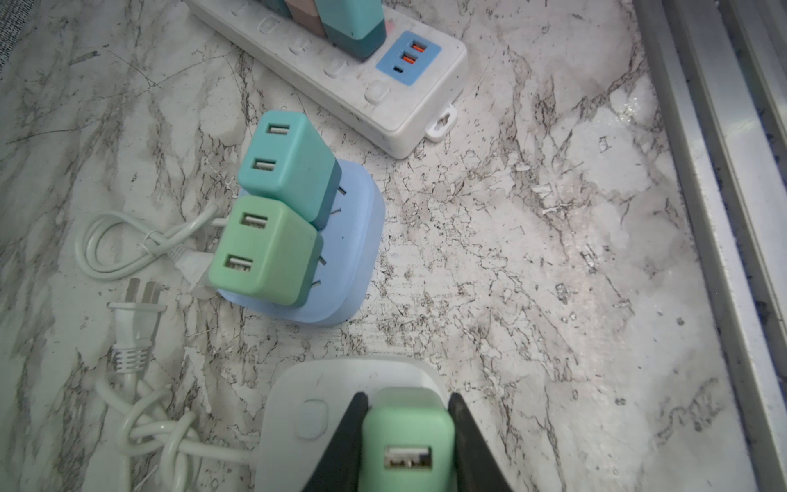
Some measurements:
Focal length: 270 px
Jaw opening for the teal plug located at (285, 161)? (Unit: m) 0.047 meters
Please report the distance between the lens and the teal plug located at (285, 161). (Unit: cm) 12.0 centimeters
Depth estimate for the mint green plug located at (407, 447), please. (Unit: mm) 72 millimeters
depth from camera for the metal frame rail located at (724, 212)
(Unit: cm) 15.0 centimeters
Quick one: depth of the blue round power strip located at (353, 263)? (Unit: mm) 152 millimeters
